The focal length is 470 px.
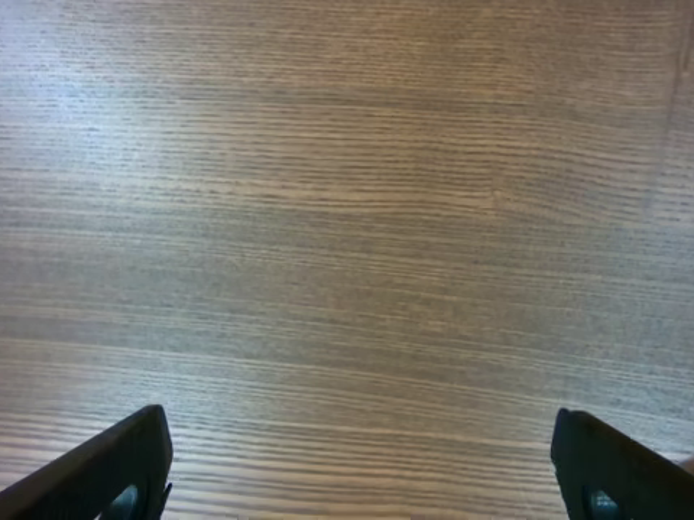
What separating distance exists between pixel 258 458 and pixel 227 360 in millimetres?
61

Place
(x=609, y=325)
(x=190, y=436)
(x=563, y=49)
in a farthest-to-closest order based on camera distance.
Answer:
(x=190, y=436), (x=609, y=325), (x=563, y=49)

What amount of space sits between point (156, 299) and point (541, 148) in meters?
0.21

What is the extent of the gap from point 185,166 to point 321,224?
7.5cm

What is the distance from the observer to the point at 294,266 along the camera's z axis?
0.801 feet

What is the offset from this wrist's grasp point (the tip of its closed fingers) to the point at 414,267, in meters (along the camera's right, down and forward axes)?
(0.030, -0.031, 0.142)

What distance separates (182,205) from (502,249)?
0.16 m

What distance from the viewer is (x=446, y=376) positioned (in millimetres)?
246

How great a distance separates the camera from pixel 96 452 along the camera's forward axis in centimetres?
7.3

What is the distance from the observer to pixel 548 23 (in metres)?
0.21

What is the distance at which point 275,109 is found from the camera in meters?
0.23

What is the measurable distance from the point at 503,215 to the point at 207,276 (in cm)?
15.5

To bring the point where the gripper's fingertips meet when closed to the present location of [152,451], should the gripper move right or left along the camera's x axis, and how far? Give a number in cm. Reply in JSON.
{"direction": "left", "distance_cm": 4.1}

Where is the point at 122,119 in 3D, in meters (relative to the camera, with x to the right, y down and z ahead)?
(-0.112, -0.071, 0.240)

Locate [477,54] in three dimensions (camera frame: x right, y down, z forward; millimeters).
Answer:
(61, -96, 214)

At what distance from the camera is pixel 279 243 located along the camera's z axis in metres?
0.24

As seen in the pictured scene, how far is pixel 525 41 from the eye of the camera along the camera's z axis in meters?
0.21

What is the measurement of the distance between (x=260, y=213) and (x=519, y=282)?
13.5cm

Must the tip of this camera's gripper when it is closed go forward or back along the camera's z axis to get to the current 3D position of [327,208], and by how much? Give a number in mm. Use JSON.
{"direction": "forward", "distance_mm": 142}

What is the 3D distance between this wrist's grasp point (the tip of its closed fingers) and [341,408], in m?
0.17

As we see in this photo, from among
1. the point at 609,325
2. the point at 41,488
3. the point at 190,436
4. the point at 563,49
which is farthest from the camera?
the point at 190,436

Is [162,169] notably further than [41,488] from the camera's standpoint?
Yes

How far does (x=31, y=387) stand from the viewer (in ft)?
0.91

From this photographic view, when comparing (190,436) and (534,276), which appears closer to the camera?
(534,276)

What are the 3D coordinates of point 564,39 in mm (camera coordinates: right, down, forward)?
(100, -101, 208)

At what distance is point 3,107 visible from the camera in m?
0.25

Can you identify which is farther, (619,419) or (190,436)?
(190,436)
